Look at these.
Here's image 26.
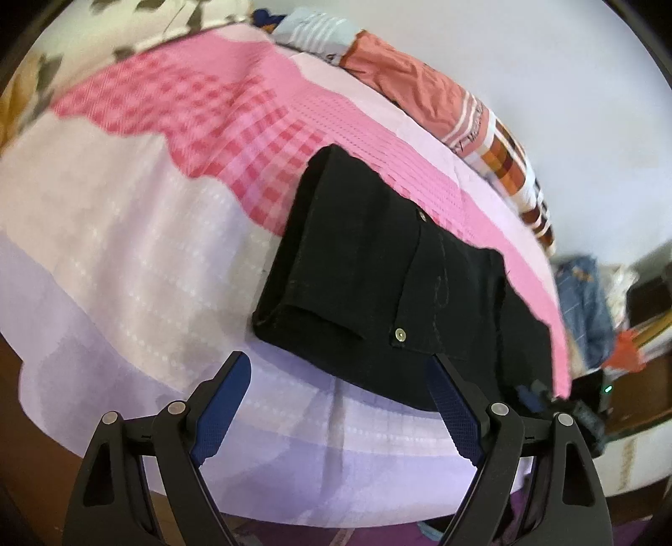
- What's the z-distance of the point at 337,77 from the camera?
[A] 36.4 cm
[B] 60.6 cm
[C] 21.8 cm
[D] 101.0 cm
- [A] 36.4 cm
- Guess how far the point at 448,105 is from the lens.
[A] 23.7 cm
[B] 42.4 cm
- [B] 42.4 cm
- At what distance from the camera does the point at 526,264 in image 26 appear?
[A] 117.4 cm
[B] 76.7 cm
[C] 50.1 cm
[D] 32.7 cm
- [C] 50.1 cm
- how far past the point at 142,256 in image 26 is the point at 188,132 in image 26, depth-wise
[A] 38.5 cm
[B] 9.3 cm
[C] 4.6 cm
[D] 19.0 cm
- [C] 4.6 cm
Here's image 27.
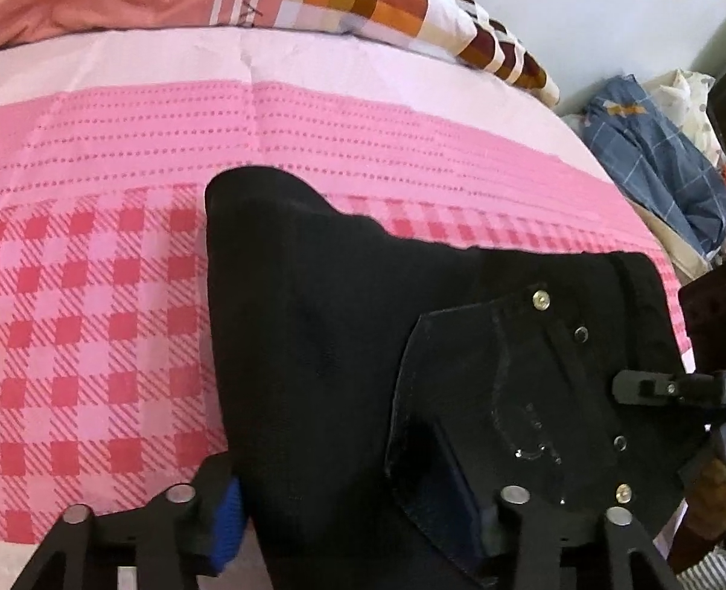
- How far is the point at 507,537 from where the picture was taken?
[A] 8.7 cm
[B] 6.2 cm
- [B] 6.2 cm
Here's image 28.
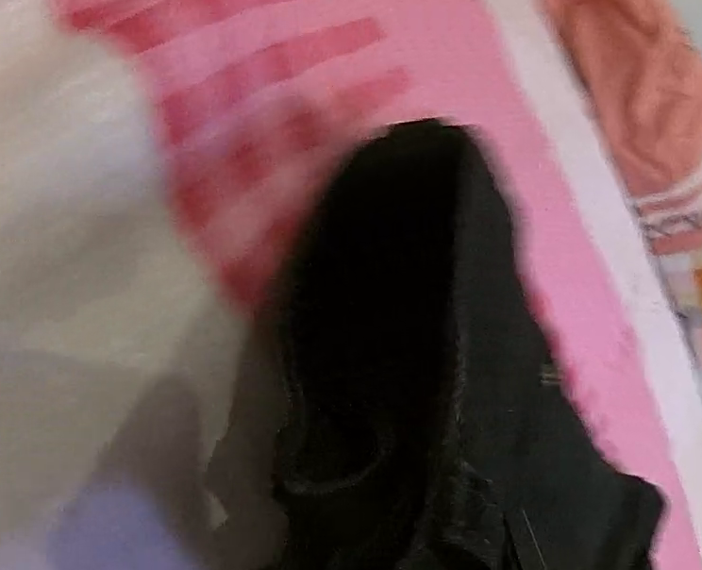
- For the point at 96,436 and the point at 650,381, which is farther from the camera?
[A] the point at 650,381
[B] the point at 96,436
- [A] the point at 650,381
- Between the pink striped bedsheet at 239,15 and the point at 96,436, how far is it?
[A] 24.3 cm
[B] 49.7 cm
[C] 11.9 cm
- [C] 11.9 cm
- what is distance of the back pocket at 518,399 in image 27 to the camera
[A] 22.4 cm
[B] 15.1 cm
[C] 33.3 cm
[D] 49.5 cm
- [B] 15.1 cm
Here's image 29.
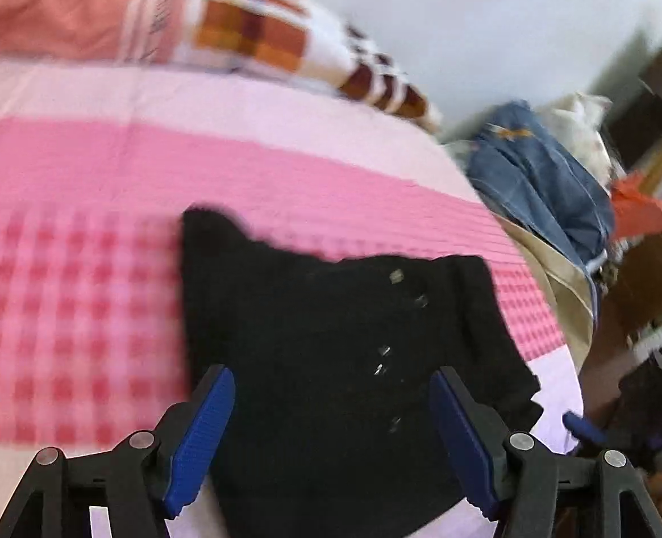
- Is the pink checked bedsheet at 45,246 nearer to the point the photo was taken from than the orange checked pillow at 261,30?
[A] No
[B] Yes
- [B] Yes
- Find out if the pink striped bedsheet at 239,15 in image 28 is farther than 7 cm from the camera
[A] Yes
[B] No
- [A] Yes
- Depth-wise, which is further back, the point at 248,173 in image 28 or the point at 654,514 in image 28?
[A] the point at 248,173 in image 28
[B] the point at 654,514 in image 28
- [B] the point at 654,514 in image 28
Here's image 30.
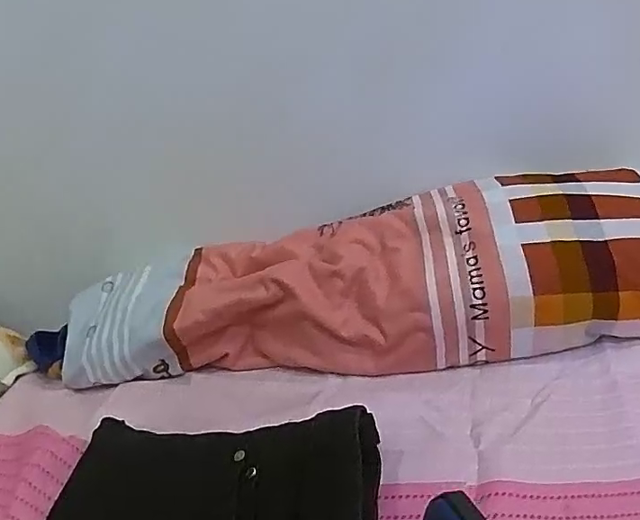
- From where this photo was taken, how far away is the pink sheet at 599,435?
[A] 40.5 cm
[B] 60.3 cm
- [A] 40.5 cm
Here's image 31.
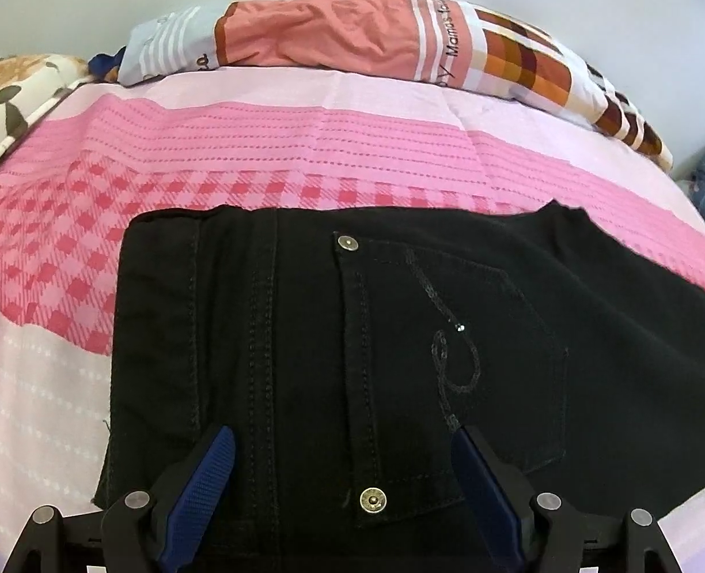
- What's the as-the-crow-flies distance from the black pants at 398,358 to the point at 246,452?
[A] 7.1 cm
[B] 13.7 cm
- [A] 7.1 cm
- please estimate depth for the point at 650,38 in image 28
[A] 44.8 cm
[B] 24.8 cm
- [A] 44.8 cm
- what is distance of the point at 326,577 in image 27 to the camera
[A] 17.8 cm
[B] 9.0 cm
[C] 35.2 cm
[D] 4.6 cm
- [B] 9.0 cm
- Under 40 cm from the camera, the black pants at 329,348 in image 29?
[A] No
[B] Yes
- [B] Yes
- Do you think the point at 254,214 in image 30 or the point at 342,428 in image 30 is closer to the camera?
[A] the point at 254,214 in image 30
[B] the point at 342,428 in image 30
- [B] the point at 342,428 in image 30
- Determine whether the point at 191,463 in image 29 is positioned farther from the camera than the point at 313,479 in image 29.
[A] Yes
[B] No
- [B] No
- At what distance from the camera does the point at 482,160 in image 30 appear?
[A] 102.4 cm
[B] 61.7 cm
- [B] 61.7 cm
